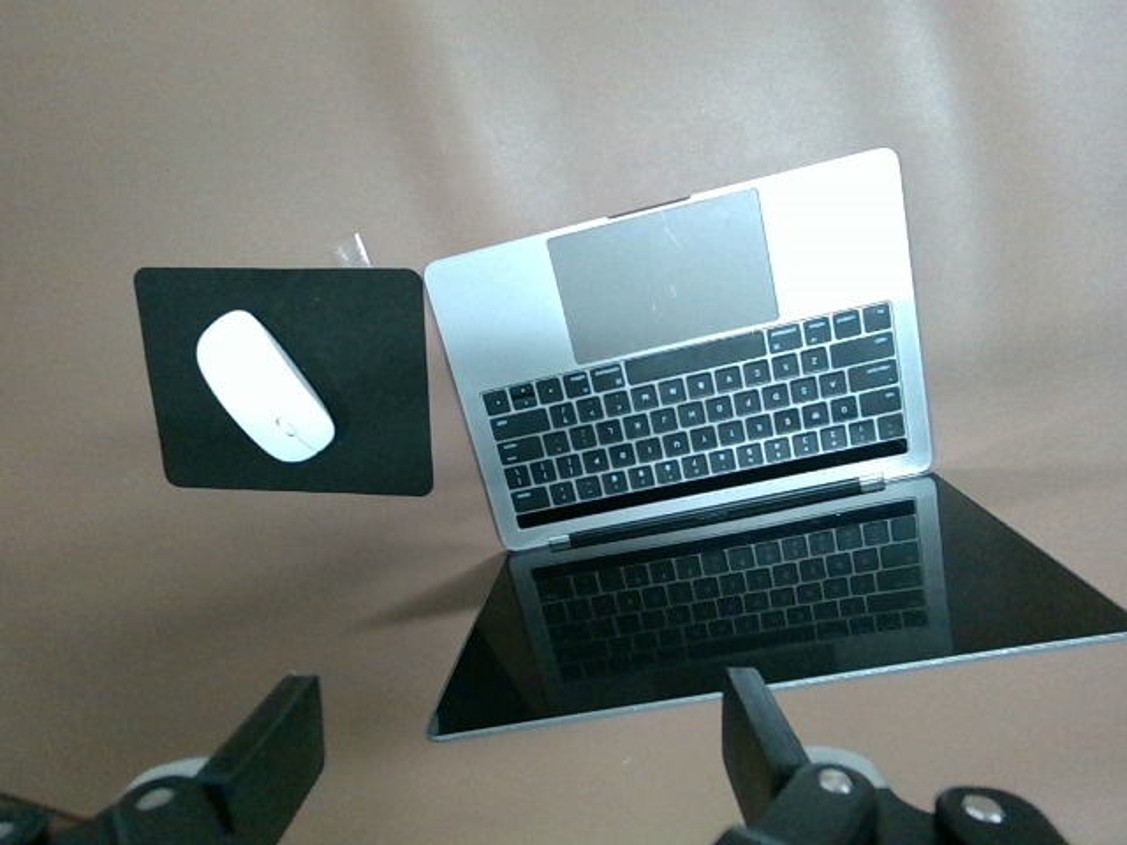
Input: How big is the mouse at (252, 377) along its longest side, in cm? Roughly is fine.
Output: 11 cm
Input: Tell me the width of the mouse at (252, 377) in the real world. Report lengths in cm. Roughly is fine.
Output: 6 cm
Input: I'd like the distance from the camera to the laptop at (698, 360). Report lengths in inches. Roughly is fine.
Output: 18 in
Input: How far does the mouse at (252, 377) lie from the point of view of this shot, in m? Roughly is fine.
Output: 0.46 m
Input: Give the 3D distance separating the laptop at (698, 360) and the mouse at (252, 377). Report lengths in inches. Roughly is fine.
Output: 12 in
